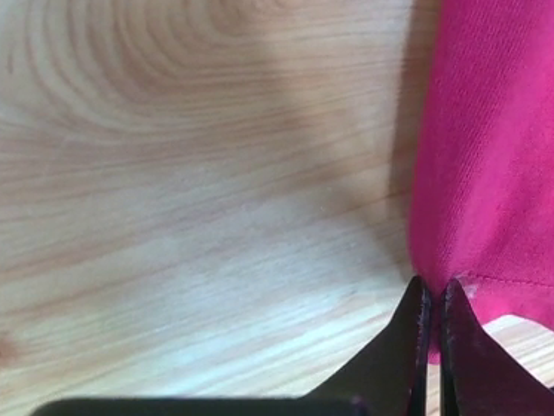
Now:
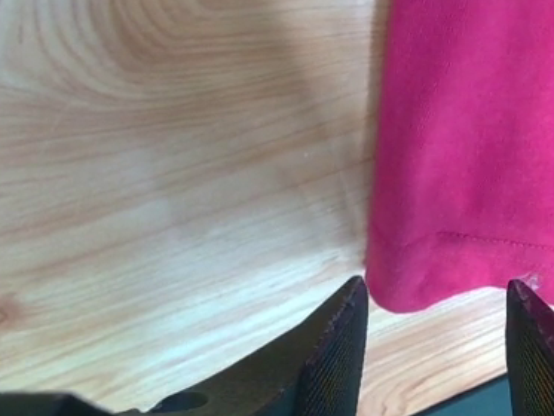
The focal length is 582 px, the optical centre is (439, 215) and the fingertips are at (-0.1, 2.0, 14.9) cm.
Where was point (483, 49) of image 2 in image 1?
[530, 82]
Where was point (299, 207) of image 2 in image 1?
[316, 243]
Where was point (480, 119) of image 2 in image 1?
[518, 156]
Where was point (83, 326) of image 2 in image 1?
[84, 362]
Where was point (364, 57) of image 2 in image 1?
[395, 87]
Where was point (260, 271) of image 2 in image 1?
[274, 306]
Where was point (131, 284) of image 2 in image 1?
[135, 321]
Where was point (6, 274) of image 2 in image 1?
out of view
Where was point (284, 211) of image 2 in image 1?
[300, 248]
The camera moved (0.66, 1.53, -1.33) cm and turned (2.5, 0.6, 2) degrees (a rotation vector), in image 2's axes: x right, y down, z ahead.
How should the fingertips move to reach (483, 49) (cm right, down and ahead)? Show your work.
Same point in image 1: (530, 82)
Lens distortion: small
With the camera's turn undone = (530, 82) rotated by (-2.5, -0.6, -2) degrees = (519, 106)
Shift in y = 106 - 49 = 57 px
Pixels from centre = 106 - 215 = -109 px
Depth = (focal length × move down - pixels from centre × move ahead) / shift = (582 × 1.53 - (-109) × (-1.33)) / 57 = (890.46 - 144.97) / 57 = 745.49 / 57 = 13.1 cm
Right of the camera = (x - centre x) × depth / focal length = (483 - 439) × 13.1 / 582 = 1.0 cm
Down from the camera = (y - centre y) × depth / focal length = (49 - 215) × 13.1 / 582 = -3.7 cm
From the fingertips = (right, down, depth) - fingertips = (1.0, -3.7, 13.1) - (-0.1, 2.0, 14.9) = (1.1, -5.7, -1.8) cm
Between the fingers? no
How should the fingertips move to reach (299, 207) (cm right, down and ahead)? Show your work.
Same point in image 1: (316, 243)
Lens distortion: small
With the camera's turn undone = (316, 243) rotated by (-2.5, -0.6, -2) degrees = (311, 273)
Shift in y = 273 - 207 = 66 px
Pixels from centre = 273 - 215 = 58 px
Depth = (focal length × move down - pixels from centre × move ahead) / shift = (582 × 1.53 - 58 × (-1.33)) / 66 = (890.46 - (-77.14)) / 66 = 967.6 / 66 = 14.7 cm
Right of the camera = (x - centre x) × depth / focal length = (299 - 439) × 14.7 / 582 = -3.5 cm
Down from the camera = (y - centre y) × depth / focal length = (207 - 215) × 14.7 / 582 = -0.2 cm
From the fingertips = (right, down, depth) - fingertips = (-3.5, -0.2, 14.7) - (-0.1, 2.0, 14.9) = (-3.4, -2.2, -0.2) cm
Between the fingers? no
